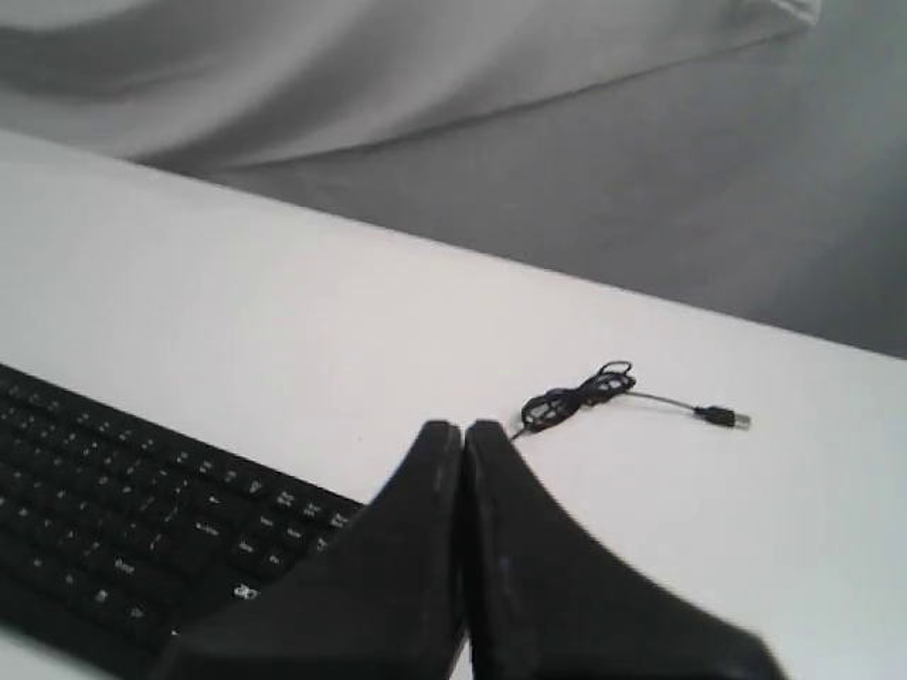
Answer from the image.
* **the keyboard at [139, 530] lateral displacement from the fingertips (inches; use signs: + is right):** -7
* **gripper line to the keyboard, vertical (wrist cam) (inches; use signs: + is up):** -7
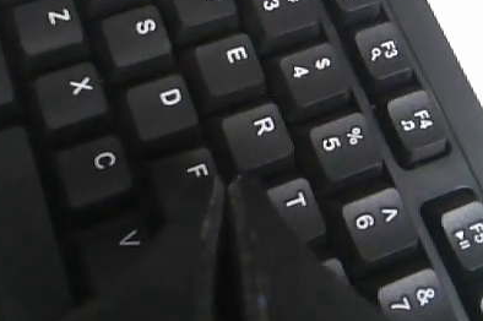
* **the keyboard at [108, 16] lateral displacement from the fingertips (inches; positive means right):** -1
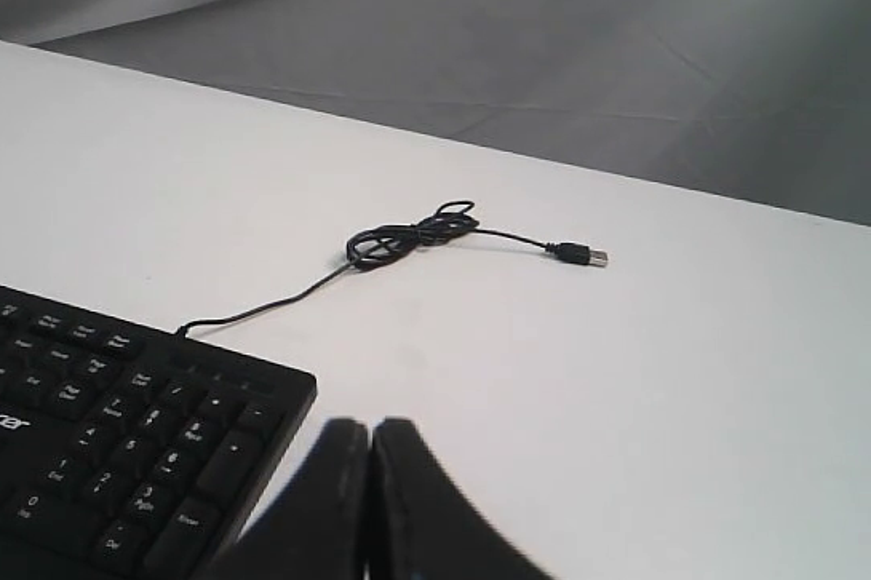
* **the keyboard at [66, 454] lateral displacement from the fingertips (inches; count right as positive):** -5
